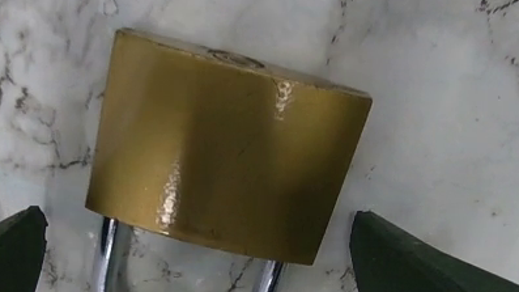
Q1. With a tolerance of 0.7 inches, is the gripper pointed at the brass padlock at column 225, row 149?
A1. no

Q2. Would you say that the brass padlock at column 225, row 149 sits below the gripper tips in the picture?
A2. no

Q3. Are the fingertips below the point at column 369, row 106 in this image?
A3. yes

